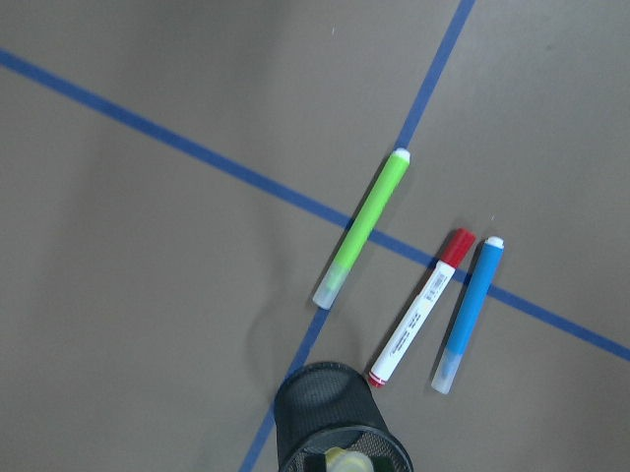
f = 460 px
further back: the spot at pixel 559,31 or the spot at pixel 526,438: The spot at pixel 526,438
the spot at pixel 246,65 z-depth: 33.1cm
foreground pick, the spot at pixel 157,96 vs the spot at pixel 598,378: The spot at pixel 157,96
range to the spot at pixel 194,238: 34.7cm
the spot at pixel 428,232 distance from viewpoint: 36.8cm
